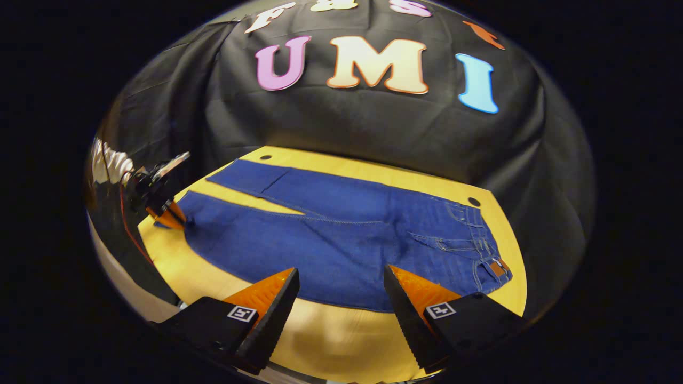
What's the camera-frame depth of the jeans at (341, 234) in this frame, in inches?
Estimated at 14.1 inches.
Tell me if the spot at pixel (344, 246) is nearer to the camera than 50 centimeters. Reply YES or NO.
YES
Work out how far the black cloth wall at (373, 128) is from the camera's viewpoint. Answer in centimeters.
58.2 centimeters.
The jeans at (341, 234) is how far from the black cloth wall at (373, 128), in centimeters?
Somewhere around 47.5 centimeters.
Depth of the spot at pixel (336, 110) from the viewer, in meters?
The depth is 0.564 meters.
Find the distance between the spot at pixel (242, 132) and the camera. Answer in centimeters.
Somewhere near 70.7 centimeters.
